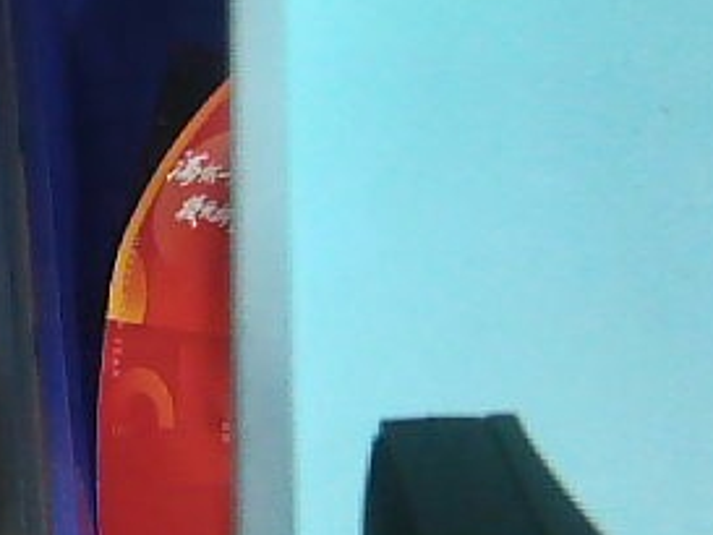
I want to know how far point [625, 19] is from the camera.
23.5cm
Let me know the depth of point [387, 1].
24.2cm
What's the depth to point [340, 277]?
23.8cm
